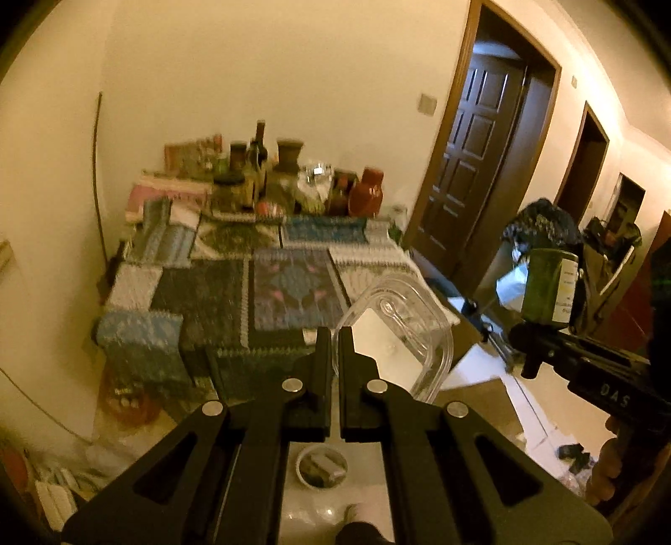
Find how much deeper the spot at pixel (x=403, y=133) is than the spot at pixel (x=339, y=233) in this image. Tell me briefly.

207 mm.

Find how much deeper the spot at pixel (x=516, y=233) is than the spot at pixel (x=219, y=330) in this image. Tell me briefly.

987 mm.

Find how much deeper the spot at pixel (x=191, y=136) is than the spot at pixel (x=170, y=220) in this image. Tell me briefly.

223 mm.

